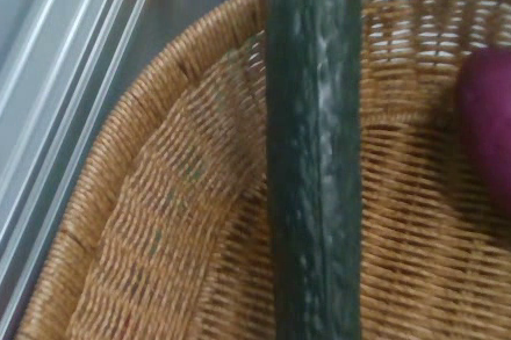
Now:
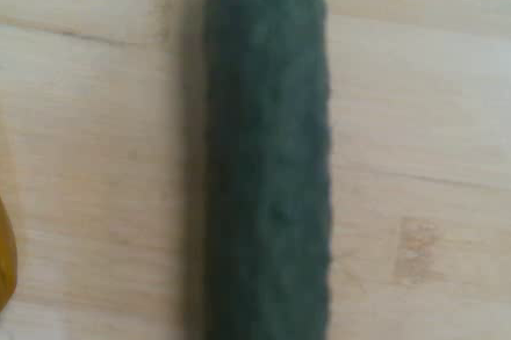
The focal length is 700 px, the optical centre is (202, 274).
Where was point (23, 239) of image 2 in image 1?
out of view
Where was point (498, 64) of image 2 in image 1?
out of view
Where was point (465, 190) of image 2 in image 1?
out of view
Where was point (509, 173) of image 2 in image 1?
out of view
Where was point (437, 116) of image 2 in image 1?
out of view
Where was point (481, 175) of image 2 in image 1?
out of view
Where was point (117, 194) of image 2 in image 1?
out of view
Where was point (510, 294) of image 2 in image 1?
out of view
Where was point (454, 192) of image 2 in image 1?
out of view
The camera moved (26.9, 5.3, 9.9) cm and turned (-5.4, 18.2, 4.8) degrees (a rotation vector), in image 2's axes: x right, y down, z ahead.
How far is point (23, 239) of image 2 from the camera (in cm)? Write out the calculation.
In image 1: out of view, so can't triangulate
Depth by eye ≈ 22.8 cm
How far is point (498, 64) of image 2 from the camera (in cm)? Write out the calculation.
In image 1: out of view, so can't triangulate
Depth by eye ≈ 24.9 cm
